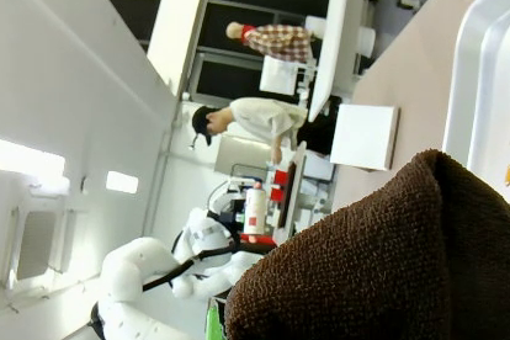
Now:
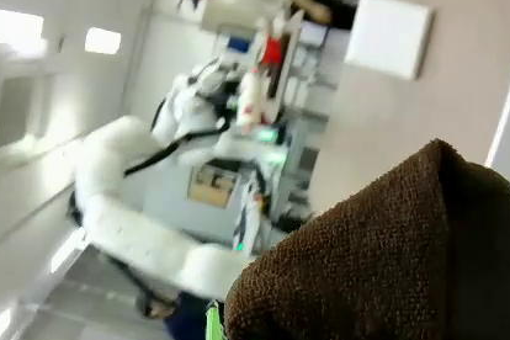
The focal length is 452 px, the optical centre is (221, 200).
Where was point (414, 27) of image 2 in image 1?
[384, 124]
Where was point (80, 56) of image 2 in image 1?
[101, 195]
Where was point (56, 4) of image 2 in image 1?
[77, 143]
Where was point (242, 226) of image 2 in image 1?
out of view
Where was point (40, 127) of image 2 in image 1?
[61, 263]
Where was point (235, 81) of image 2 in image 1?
[242, 200]
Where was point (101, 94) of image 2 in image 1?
[121, 233]
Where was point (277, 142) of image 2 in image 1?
hidden
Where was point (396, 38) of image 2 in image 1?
[369, 137]
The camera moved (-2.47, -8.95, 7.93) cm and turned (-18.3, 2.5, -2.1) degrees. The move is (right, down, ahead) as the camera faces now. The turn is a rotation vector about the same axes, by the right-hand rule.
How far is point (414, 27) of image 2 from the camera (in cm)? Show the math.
Same point in image 1: (384, 124)
Lens distortion: too large to triangulate
Depth by eye: about 56.2 cm
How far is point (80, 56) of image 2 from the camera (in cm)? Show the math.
Same point in image 1: (101, 195)
Lens distortion: too large to triangulate
Depth by eye: about 382.4 cm
